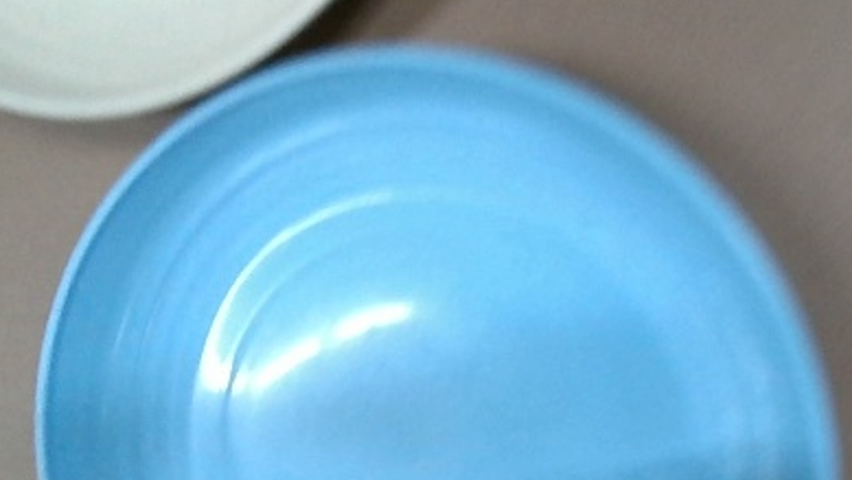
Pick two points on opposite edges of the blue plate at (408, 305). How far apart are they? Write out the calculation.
Physical span: about 19.0 cm
Edges: (40, 382), (826, 398)
Span in pixels = sqrt((826 - 40)^2 + (398 - 382)^2) = 786 px
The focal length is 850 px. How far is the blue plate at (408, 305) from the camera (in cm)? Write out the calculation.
Depth = focal length * physical span / span in pixels = 850 * 19.0 / 786 = 20.5 cm
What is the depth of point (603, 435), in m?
0.210
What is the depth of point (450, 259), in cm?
21.1
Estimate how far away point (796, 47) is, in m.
0.193
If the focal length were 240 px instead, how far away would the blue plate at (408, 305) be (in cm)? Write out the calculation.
Depth = focal length * physical span / span in pixels = 240 * 19.0 / 786 = 5.8 cm
